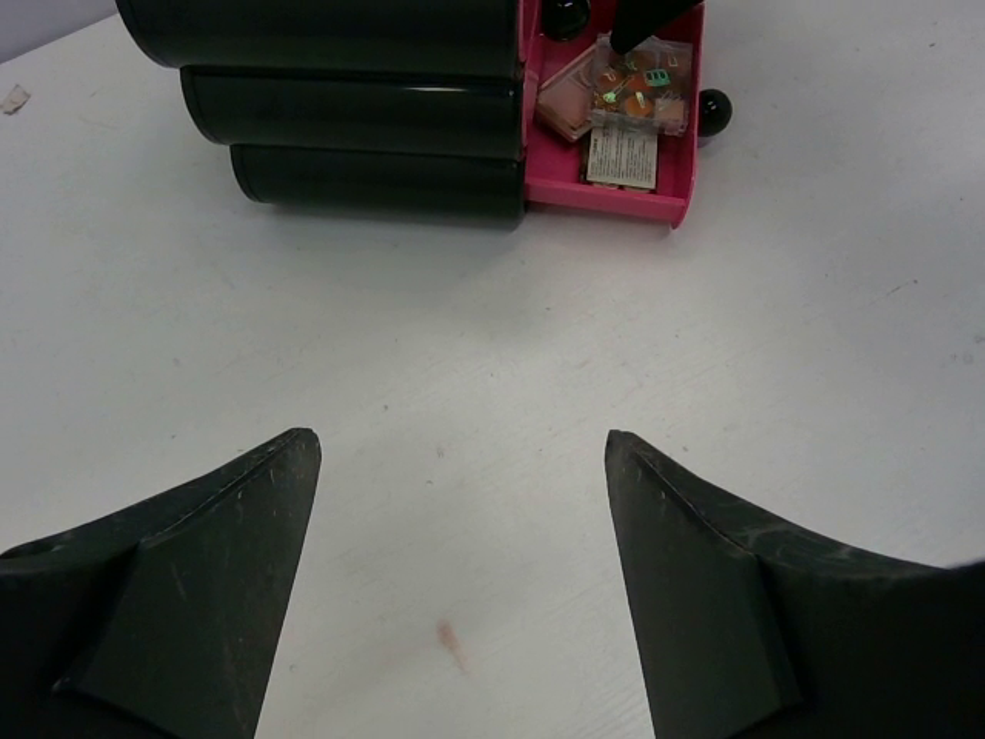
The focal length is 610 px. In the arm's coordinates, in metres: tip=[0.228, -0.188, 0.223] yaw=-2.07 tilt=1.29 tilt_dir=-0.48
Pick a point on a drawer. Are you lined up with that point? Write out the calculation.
Drawer: pixel (608, 196)
Spot straight below the gripper: (495, 549)
Offset right in the picture ≈ 0.072 m
Offset up in the picture ≈ 0.204 m
Picture right, in the arm's axes = (cos(yaw), sin(yaw)) = (cos(-2.07), sin(-2.07)) = (-0.479, -0.878)
Picture up, in the arm's axes = (-sin(yaw), cos(yaw)) = (0.878, -0.479)
Move = offset right * picture right + offset up * picture up = 0.072 * (-0.479, -0.878) + 0.204 * (0.878, -0.479) = (0.145, -0.161) m
Target = tip + move = (0.228, -0.188) + (0.145, -0.161) = (0.373, -0.349) m
Distance to move = sqrt(0.145^2 + (-0.161)^2) = 0.217 m
Lined up (within 0.02 m)? 0.217 >= 0.02, so no
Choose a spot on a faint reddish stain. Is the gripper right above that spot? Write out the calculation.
Faint reddish stain: pixel (450, 642)
Spot straight below the gripper: (495, 549)
Offset right in the picture ≈ -0.024 m
Offset up in the picture ≈ -0.048 m
Picture right, in the arm's axes = (cos(yaw), sin(yaw)) = (cos(-2.07), sin(-2.07)) = (-0.479, -0.878)
Picture up, in the arm's axes = (-sin(yaw), cos(yaw)) = (0.878, -0.479)
Move = offset right * picture right + offset up * picture up = -0.024 * (-0.479, -0.878) + (-0.048) * (0.878, -0.479) = (-0.031, 0.044) m
Target = tip + move = (0.228, -0.188) + (-0.031, 0.044) = (0.197, -0.144) m
Distance to move = sqrt((-0.031)^2 + 0.044^2) = 0.054 m
Lined up (within 0.02 m)? 0.054 >= 0.02, so no
